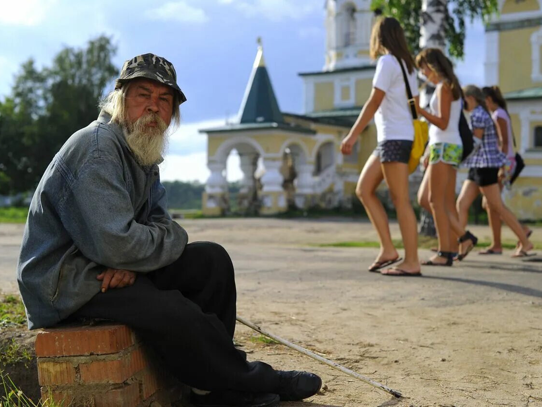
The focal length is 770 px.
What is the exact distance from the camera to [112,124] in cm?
319

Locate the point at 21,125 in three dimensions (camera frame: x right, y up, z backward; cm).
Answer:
(-1672, 520, -5152)

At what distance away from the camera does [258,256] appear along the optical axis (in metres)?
8.85

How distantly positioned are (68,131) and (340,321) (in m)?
48.6

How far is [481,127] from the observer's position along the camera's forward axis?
886 centimetres

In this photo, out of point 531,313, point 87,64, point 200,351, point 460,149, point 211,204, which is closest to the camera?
point 200,351

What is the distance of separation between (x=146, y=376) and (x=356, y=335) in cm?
162

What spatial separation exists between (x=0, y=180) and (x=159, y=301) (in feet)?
173

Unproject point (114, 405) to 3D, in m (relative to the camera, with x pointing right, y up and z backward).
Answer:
(-0.58, -0.75, -2.87)

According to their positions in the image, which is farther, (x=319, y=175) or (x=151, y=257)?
(x=319, y=175)

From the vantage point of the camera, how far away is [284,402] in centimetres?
325

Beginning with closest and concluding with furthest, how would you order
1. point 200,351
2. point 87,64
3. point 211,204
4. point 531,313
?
point 200,351 < point 531,313 < point 211,204 < point 87,64

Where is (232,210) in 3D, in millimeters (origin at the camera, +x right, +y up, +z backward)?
(-1471, -268, -29364)

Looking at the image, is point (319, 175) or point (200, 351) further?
point (319, 175)

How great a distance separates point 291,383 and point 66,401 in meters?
0.91

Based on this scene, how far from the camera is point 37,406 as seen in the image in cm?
297

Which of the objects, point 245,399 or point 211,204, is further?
point 211,204

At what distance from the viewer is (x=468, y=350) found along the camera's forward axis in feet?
13.1

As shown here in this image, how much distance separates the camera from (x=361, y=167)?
34.6 m

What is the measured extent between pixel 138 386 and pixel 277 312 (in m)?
2.08

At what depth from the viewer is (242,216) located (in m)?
27.7

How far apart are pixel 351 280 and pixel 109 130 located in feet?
12.1

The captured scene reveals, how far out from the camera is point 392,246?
7.02 m
